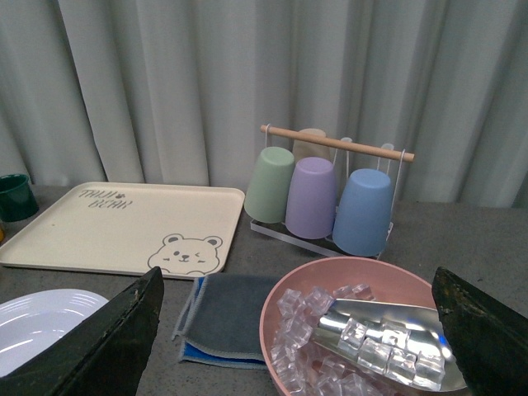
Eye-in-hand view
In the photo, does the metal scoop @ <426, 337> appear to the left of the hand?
No.

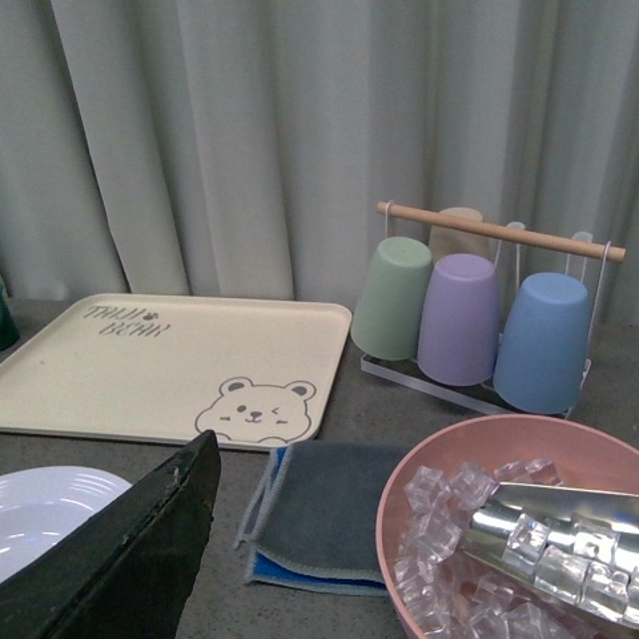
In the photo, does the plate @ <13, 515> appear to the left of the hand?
Yes.

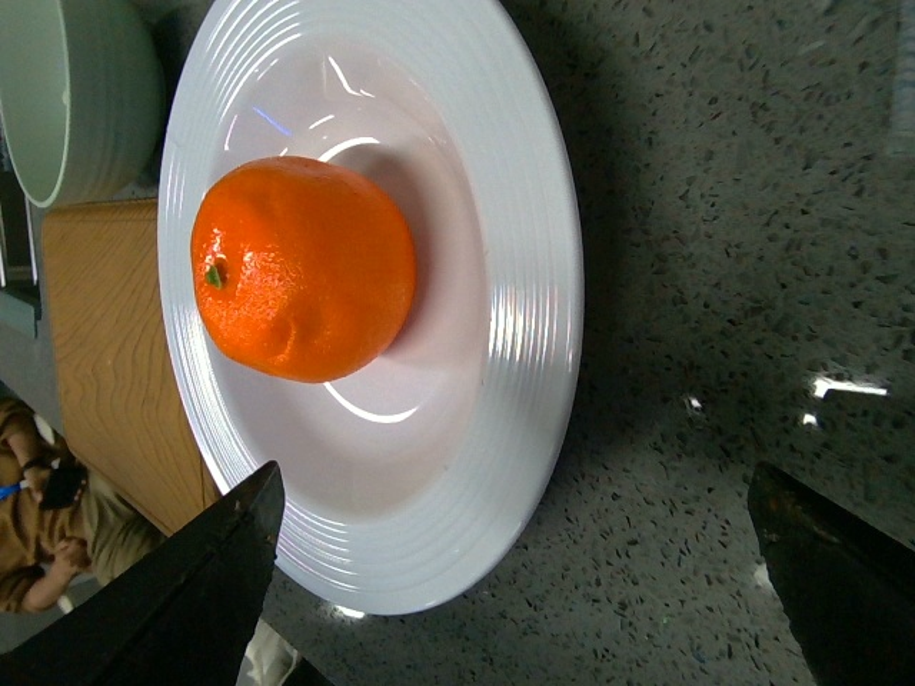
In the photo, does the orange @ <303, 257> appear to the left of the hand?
Yes.

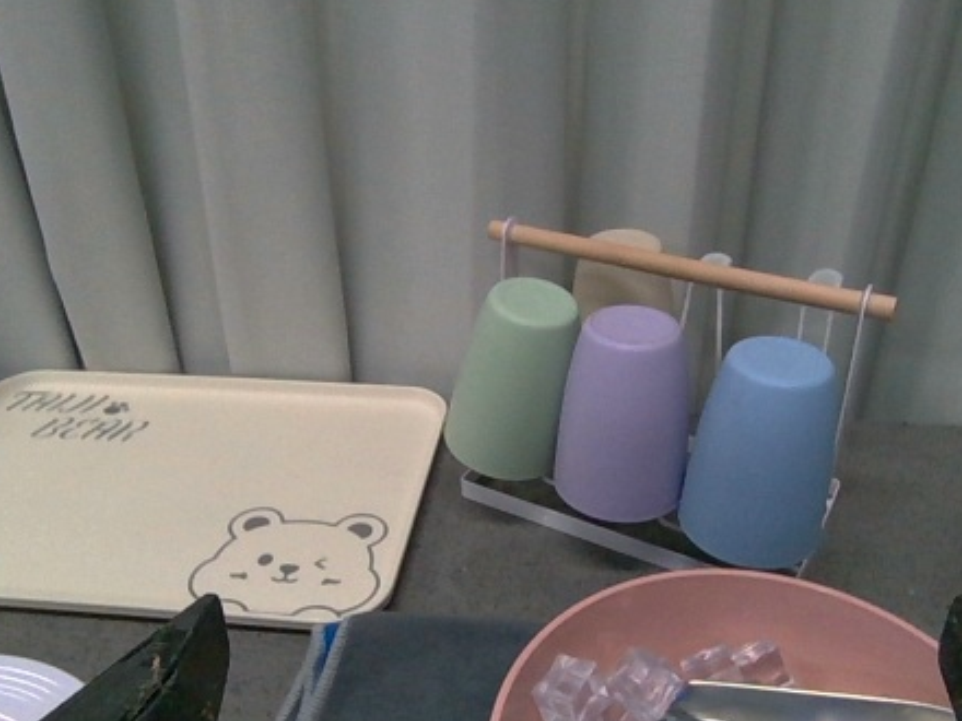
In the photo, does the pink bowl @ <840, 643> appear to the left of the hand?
No.

